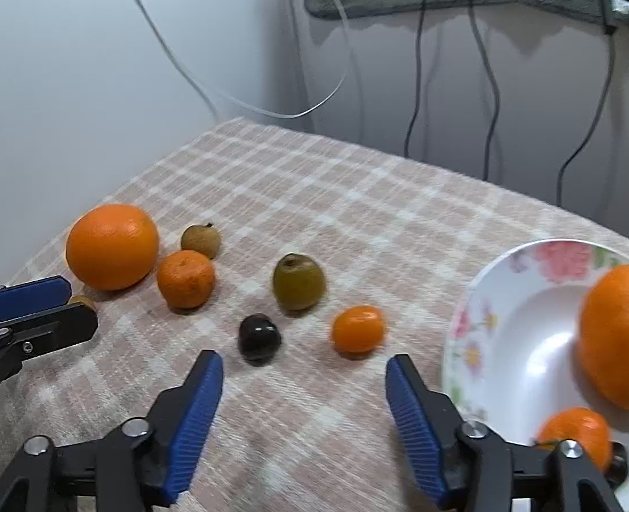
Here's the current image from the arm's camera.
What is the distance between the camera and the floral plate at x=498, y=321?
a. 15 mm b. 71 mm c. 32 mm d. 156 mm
d
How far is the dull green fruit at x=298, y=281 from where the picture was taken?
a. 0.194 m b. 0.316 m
a
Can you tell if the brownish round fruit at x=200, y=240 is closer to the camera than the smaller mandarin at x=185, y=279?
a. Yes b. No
b
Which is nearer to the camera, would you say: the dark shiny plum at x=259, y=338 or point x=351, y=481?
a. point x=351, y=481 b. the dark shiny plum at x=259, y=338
a
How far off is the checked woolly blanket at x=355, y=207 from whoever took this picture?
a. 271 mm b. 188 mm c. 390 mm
a
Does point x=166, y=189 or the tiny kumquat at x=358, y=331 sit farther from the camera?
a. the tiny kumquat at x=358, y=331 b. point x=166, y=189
b
